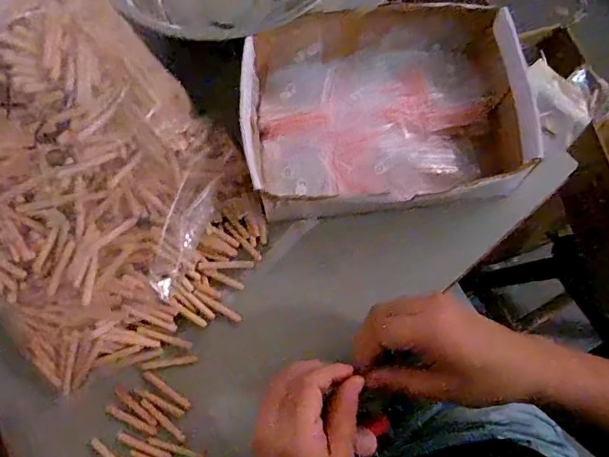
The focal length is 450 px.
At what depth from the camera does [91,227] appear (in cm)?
37.1

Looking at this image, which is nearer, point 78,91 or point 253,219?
point 78,91

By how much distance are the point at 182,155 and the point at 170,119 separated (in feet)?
0.104

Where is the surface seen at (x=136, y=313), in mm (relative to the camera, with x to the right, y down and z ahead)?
(-145, 74, 380)

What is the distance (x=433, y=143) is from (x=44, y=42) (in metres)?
0.338

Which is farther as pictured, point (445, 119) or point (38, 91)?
point (445, 119)

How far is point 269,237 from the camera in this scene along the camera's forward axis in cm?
42.0

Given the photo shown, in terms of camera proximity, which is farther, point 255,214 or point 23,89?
point 255,214

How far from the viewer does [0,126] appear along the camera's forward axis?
346 mm

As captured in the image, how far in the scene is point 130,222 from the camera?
0.384m

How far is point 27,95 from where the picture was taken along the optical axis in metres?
0.349

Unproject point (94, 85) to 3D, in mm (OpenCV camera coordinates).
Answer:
(-169, -114, 371)

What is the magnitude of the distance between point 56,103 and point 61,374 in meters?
0.220

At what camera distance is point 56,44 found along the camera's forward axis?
36.1 cm

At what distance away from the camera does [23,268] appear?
0.354m

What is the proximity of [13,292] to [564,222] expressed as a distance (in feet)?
2.467

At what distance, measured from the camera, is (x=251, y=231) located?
0.418m

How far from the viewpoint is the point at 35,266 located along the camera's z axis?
357 millimetres

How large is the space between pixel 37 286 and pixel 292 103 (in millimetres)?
281

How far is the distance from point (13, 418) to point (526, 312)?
799 mm

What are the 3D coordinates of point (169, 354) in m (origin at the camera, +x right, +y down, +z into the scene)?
(-0.118, 0.111, 0.381)
